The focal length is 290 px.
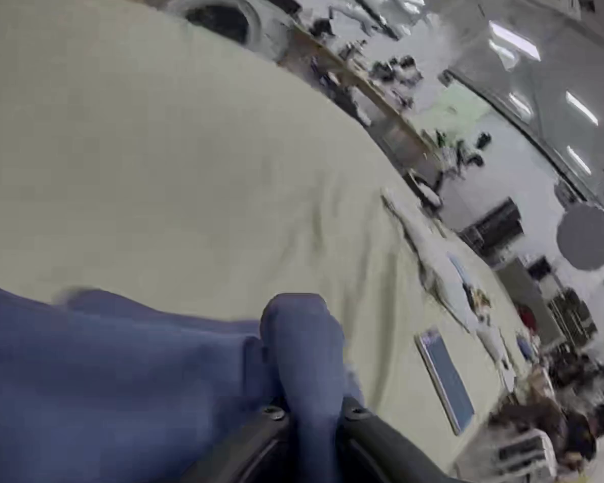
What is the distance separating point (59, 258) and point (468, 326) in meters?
0.608

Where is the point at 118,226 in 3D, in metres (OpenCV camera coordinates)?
(-0.124, -0.013, 0.171)

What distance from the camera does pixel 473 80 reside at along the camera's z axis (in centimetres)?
554.2

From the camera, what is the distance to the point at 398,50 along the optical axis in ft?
18.277

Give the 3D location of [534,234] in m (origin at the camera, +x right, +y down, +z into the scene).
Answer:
(4.653, -0.256, 4.584)

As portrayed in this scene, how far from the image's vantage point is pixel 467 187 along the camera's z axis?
476.0 centimetres

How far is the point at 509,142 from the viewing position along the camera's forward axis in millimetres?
4822

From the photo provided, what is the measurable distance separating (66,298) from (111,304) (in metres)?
0.027

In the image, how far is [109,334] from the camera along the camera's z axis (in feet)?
0.339

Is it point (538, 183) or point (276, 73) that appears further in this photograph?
point (538, 183)

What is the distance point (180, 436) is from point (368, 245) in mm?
357

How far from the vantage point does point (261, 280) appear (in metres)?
0.232

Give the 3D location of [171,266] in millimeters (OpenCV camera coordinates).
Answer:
(-89, 15, 183)

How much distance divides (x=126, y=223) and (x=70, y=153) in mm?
82

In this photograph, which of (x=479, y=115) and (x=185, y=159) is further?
(x=479, y=115)

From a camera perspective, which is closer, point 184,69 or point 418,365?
point 418,365

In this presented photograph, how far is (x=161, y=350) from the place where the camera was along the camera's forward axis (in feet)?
0.375

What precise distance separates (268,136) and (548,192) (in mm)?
6493

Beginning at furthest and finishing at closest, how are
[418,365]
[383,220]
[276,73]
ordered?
[276,73]
[383,220]
[418,365]

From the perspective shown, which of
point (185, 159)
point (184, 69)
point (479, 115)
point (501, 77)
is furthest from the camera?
point (501, 77)

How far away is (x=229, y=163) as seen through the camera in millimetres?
306

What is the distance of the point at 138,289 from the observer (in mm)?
156

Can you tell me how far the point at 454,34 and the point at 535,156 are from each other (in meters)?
3.348
